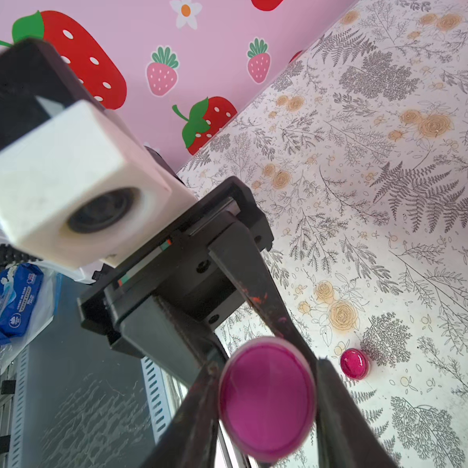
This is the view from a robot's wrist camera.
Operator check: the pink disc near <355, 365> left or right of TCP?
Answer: right
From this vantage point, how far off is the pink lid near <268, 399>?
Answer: 8.1cm
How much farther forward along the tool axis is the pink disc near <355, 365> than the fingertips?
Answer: 15.7cm
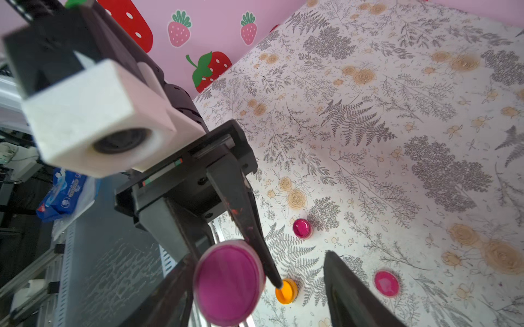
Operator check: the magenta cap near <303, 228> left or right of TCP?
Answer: right
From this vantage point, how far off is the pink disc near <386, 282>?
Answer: 27.4cm
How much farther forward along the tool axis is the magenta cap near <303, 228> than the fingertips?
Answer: 18.5cm
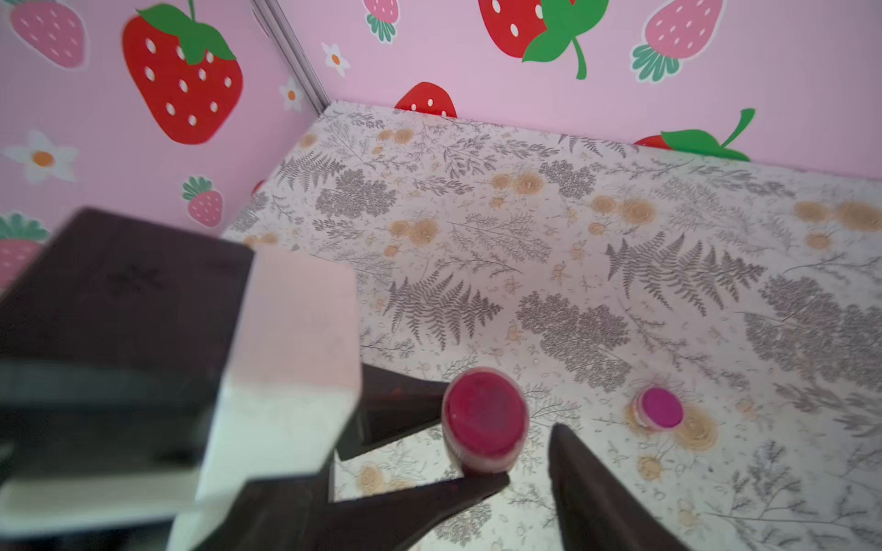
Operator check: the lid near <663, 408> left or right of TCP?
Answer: right
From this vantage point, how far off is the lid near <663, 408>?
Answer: 27.7cm
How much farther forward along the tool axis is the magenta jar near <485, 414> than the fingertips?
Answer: 1.2cm
